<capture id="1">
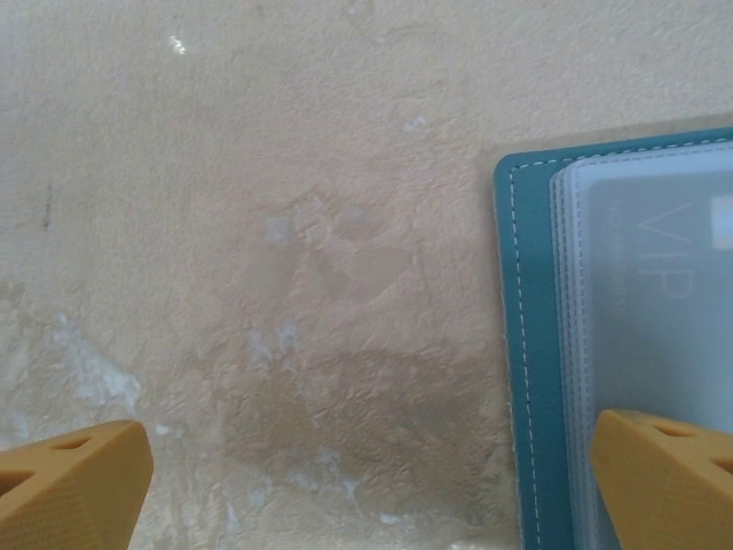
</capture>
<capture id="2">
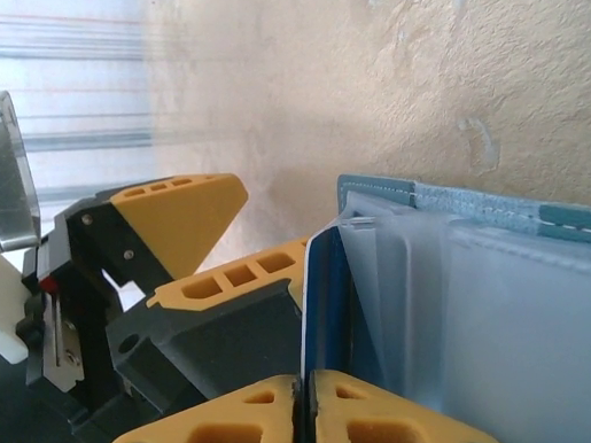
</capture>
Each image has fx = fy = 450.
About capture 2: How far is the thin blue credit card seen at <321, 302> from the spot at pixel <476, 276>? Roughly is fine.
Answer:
37 millimetres
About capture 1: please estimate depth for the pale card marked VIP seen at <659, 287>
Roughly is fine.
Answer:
95 millimetres
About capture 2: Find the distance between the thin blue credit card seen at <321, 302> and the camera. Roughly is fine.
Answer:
106 millimetres
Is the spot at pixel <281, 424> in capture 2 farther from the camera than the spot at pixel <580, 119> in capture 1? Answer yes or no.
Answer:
No
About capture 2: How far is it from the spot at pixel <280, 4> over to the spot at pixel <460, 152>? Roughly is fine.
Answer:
118 millimetres
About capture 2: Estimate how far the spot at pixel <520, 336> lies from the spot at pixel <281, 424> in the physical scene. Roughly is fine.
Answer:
41 millimetres
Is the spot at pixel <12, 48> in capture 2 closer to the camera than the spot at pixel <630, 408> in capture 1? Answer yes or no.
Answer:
No
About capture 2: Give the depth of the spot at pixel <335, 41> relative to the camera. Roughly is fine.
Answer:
152 millimetres
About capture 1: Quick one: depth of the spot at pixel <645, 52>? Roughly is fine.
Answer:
103 millimetres
